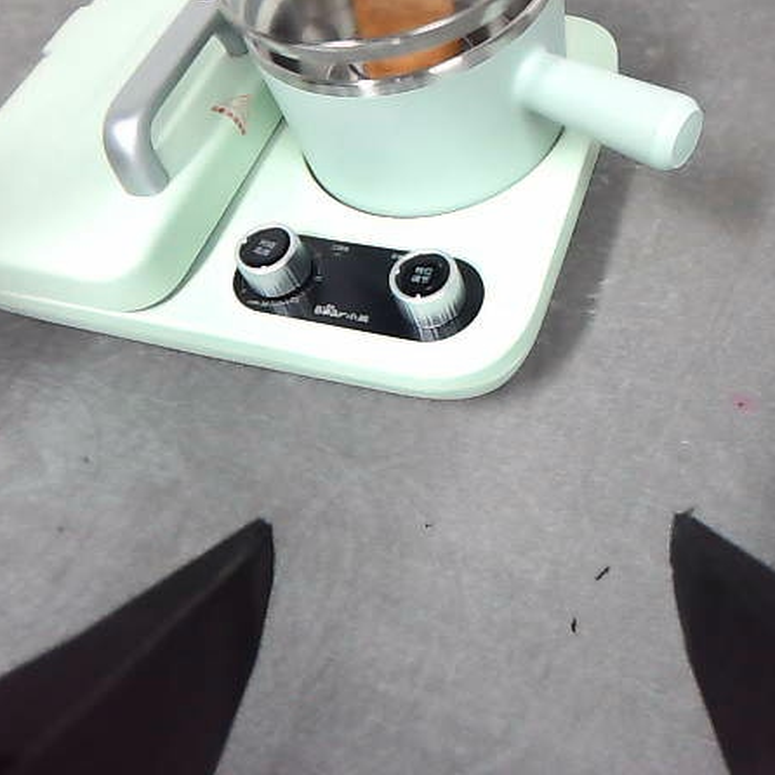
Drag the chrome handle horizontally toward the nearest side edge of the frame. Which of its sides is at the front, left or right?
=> left
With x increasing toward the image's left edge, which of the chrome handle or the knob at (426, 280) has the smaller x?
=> the knob
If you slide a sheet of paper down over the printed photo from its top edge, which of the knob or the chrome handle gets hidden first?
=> the chrome handle
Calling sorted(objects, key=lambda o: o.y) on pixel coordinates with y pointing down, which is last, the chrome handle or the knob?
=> the knob
